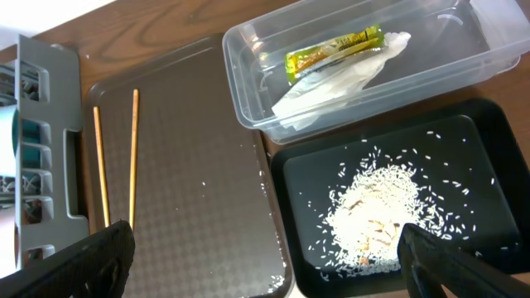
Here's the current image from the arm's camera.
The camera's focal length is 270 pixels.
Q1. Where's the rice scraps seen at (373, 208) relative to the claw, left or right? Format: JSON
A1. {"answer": "right"}

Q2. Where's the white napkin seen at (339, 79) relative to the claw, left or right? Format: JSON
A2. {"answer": "right"}

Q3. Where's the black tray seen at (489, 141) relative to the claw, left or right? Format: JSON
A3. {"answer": "right"}

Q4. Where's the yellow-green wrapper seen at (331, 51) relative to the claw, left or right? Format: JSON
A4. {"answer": "right"}

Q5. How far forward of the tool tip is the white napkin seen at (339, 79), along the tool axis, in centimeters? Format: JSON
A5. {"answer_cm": 28.8}

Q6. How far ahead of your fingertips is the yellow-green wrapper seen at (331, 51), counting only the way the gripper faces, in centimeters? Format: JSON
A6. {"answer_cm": 31.3}

